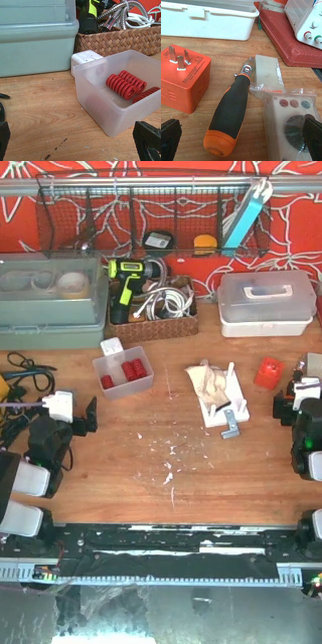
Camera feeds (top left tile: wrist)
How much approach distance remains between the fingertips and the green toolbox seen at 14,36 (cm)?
About 18.3 cm.
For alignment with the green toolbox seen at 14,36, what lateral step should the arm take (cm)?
10.7 cm left.
